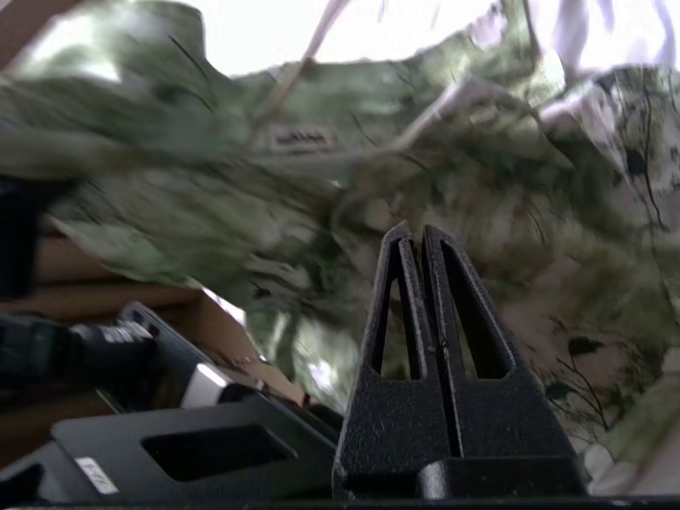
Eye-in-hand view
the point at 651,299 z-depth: 0.258 m
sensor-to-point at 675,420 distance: 0.259 m
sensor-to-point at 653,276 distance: 0.258 m
